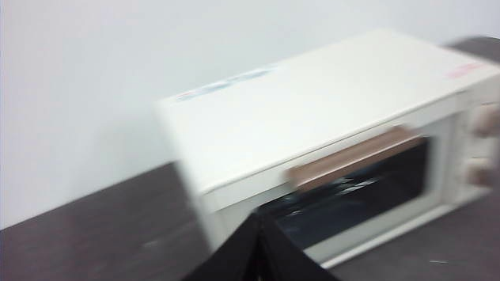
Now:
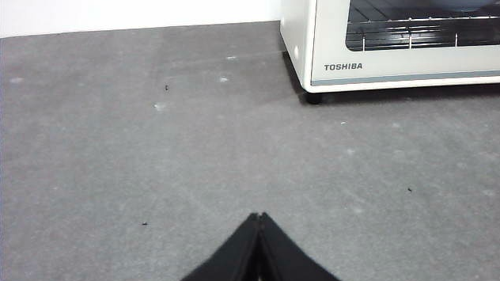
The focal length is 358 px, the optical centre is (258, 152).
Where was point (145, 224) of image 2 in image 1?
out of view
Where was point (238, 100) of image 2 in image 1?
out of view
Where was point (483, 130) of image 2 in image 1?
out of view
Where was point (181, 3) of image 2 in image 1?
[80, 183]
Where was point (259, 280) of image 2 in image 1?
on the gripper
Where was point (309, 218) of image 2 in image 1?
out of view
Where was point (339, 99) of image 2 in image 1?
out of view
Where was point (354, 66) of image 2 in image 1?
hidden
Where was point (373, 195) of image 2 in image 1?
out of view
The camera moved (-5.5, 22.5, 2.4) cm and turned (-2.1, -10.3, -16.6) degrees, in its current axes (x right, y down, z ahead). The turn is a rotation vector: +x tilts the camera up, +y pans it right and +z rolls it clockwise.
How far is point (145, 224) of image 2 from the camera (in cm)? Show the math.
In image 1: out of view, so can't triangulate
Estimated depth ≈ 27.6 cm
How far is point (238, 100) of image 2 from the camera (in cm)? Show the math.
In image 1: out of view, so can't triangulate
Estimated depth ≈ 43.3 cm
